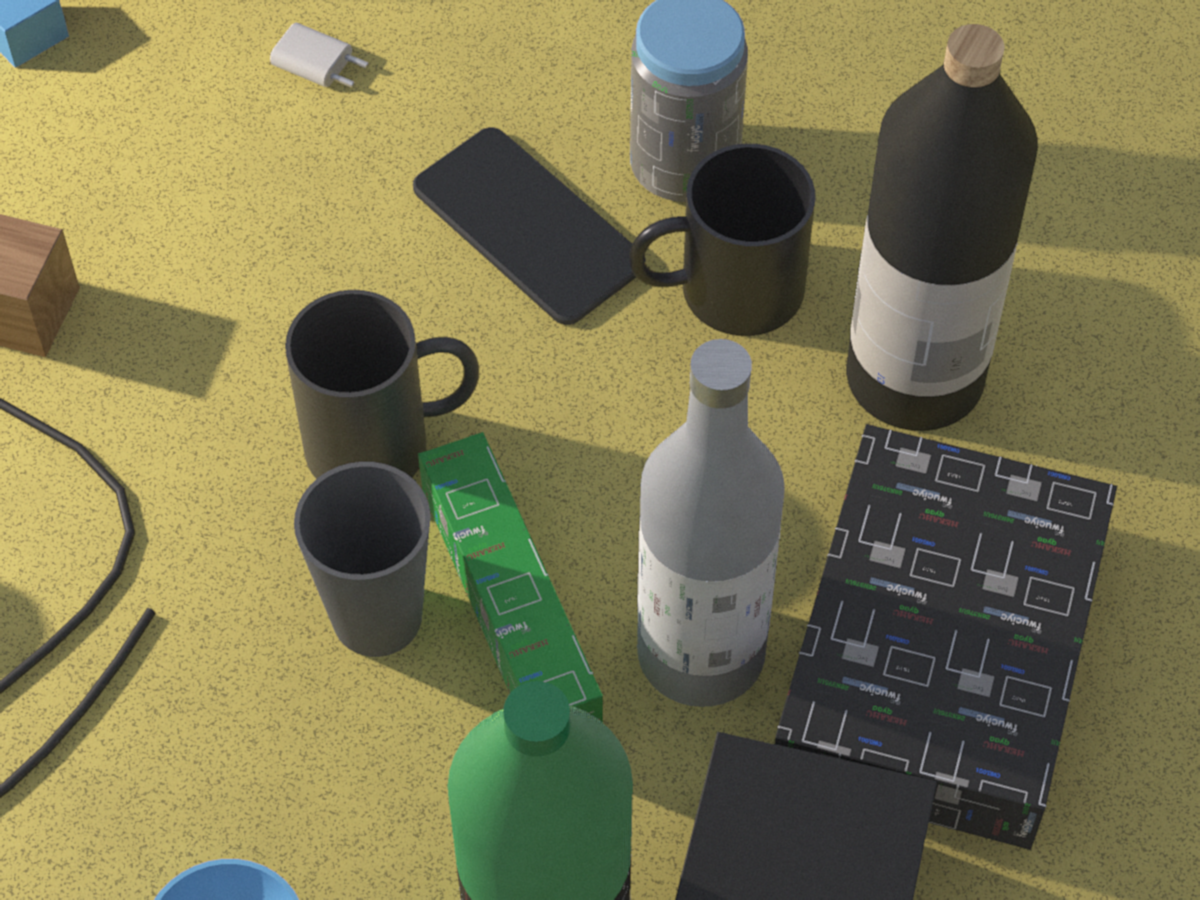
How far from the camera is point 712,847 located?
4.502 feet

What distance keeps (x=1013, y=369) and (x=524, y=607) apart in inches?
14.35

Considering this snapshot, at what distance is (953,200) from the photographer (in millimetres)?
1413

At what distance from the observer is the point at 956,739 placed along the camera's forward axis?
143.6cm

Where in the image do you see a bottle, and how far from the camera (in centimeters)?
(709,540), 135.0 centimeters

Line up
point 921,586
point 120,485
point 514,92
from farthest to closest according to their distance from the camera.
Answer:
point 514,92 → point 120,485 → point 921,586

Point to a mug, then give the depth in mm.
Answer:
(745, 211), 1663 mm

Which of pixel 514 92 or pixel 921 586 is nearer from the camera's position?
pixel 921 586

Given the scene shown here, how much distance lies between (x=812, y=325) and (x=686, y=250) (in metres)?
0.098

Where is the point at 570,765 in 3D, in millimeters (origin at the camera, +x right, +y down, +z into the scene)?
(-13, 144, 1184)

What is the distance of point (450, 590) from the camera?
5.090 feet

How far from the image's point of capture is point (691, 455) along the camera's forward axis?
4.349ft

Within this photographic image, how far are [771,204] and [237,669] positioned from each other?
44.8 cm

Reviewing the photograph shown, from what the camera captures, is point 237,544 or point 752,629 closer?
point 752,629

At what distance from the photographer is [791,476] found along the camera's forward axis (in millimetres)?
1593

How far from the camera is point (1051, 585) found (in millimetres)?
1488

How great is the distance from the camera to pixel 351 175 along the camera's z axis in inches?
67.62

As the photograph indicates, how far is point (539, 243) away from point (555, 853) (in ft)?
1.881

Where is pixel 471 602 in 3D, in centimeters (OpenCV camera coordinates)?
(-7.6, 9.1, 154.1)
